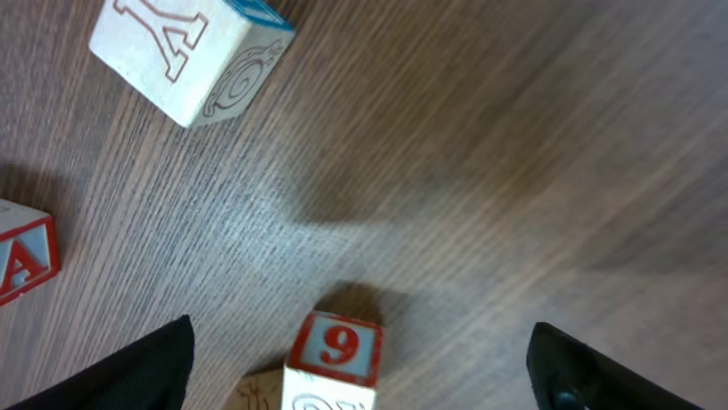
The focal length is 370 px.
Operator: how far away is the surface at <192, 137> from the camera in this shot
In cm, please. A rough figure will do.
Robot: Maybe 12 centimeters.
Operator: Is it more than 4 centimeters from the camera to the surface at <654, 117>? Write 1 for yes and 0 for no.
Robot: 1
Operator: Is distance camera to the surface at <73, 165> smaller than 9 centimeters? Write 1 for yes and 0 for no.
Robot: 0
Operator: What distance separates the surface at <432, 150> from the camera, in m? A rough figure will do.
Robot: That's 0.11 meters.
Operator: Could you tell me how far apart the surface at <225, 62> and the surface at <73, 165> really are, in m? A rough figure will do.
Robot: About 0.10 meters, straight-line.
